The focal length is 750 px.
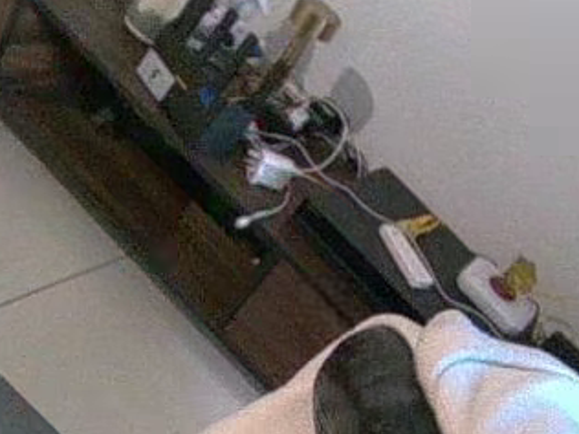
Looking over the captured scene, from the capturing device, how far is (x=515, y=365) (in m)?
0.082

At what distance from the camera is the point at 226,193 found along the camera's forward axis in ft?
3.501

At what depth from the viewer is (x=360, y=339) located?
10.1 cm

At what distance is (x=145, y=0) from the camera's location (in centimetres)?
116.8

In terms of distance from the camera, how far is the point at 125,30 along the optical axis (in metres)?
1.195

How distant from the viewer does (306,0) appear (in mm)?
1221

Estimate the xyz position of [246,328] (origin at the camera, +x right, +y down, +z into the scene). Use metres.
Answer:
(-0.061, 0.166, 1.098)

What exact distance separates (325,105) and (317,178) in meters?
0.170

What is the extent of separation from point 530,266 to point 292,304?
1.258ft

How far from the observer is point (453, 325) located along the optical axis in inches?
3.65

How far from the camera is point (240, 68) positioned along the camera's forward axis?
1.200m

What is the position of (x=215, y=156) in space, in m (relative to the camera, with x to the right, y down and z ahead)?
(-0.103, -0.084, 1.099)

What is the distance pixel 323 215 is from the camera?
107.0cm

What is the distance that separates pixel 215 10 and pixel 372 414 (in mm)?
1116

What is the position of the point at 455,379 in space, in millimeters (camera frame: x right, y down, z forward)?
(18, 18, 78)
